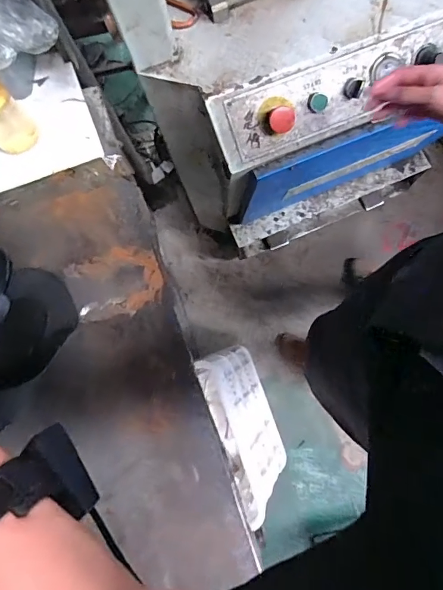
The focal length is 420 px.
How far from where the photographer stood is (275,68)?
57.6 centimetres

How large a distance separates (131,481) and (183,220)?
0.98 m

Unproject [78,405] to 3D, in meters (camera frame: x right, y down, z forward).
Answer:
(-0.216, 0.161, 0.692)

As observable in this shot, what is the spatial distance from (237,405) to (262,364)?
0.38 metres

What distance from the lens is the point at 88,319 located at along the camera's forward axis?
68.5 centimetres

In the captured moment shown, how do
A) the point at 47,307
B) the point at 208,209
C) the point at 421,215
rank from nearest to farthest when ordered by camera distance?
the point at 47,307
the point at 208,209
the point at 421,215

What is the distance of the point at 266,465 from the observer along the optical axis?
3.566 feet

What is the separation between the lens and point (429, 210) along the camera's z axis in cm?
142.6

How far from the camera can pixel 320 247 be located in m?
1.46

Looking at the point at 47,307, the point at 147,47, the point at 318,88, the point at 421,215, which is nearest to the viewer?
the point at 147,47

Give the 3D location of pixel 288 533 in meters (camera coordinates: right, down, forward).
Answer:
(0.206, 0.697, 1.390)

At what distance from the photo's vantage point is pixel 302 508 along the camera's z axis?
1.38 meters

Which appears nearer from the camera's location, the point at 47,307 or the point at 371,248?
the point at 47,307

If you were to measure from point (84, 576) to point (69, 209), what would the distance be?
0.56 m

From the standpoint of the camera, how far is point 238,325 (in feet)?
4.69

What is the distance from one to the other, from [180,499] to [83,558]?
390mm

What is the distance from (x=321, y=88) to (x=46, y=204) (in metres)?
0.49

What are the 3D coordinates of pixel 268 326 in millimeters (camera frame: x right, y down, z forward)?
(157, 95, 1422)

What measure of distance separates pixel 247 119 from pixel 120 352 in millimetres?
416

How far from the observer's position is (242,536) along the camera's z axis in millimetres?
648

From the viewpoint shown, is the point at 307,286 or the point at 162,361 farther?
the point at 307,286

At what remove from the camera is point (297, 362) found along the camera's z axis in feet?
4.55

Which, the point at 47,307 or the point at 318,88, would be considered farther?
the point at 47,307
